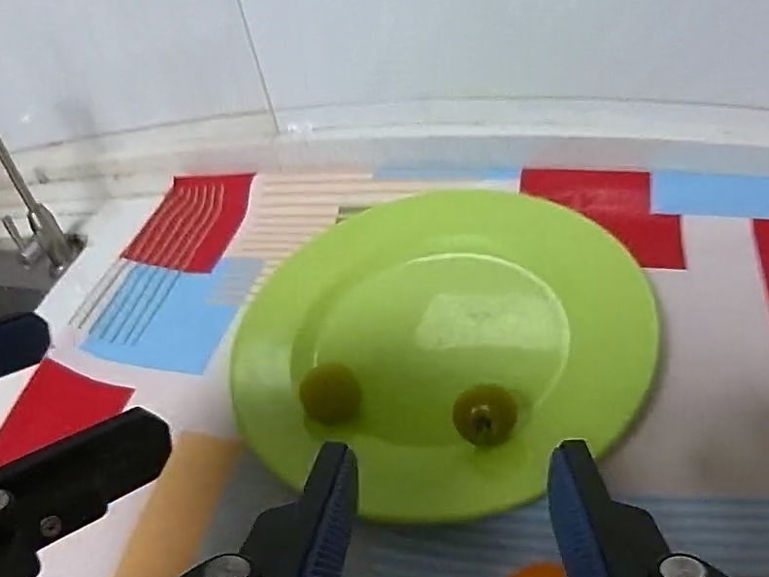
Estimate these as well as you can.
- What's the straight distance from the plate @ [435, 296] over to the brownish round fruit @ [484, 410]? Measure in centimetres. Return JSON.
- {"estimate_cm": 10.1}
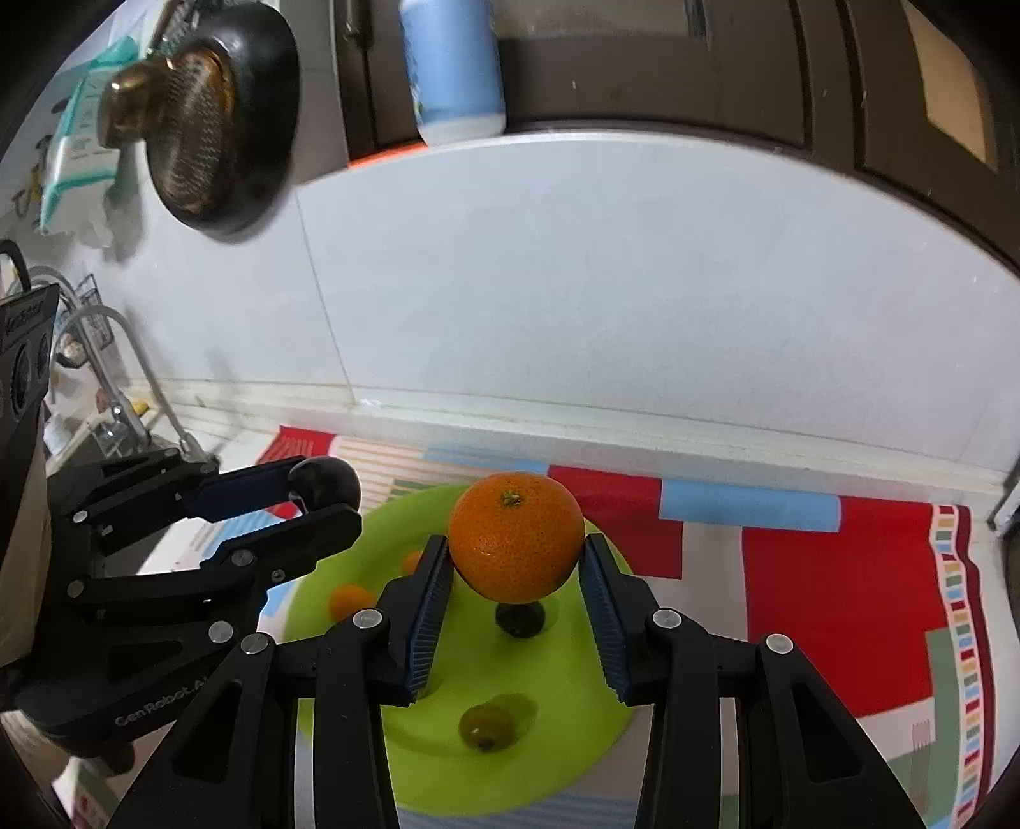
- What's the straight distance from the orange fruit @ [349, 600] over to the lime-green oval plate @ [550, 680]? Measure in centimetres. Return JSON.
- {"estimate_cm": 12.3}
